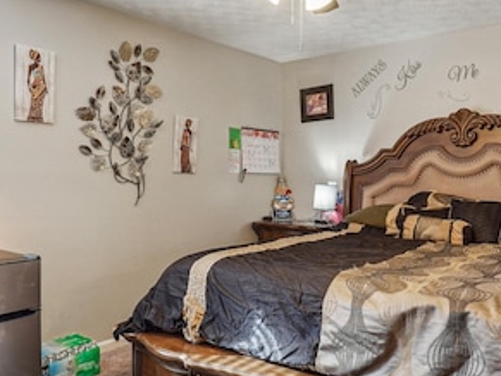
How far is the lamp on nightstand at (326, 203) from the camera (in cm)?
445.7
